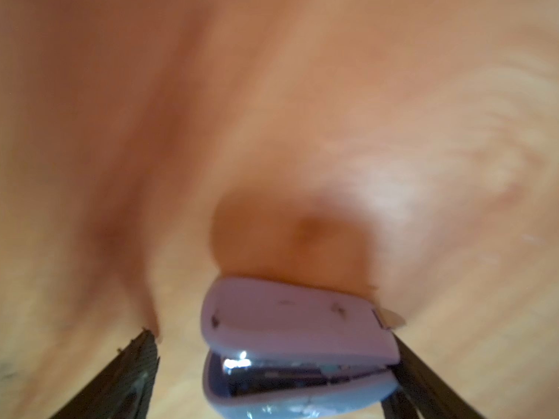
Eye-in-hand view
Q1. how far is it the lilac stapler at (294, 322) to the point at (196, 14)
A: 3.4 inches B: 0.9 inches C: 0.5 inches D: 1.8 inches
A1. A

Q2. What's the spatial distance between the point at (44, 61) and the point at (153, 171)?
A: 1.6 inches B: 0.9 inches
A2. A

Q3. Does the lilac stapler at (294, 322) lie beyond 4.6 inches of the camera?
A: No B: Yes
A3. A

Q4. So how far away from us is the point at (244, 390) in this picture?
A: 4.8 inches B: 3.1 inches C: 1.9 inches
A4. B

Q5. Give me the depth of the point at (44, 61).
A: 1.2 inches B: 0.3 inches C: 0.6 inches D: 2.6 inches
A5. D

